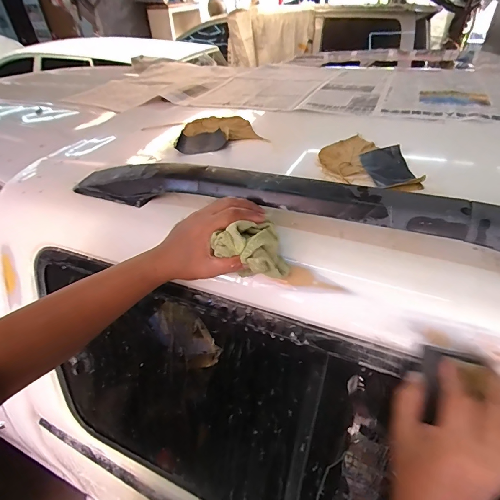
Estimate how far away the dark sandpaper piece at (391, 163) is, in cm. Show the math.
Edge pixels: (376, 148), (396, 186)
Actual size ~ 6.9 cm
Size in the image = sqrt((396 - 376)**2 + (186 - 148)**2) = 43 px
Focal length ~ 320 px
Distance = focal length * actual size / size in the image = 320 * 6.9 / 43 = 51.3 cm
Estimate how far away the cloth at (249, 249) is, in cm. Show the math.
Edge pixels: (211, 248), (279, 249)
Actual size ~ 8.4 cm
Size in the image = sqrt((279 - 211)**2 + (249 - 248)**2) = 68 px
Distance = focal length * actual size / size in the image = 320 * 8.4 / 68 = 39.5 cm
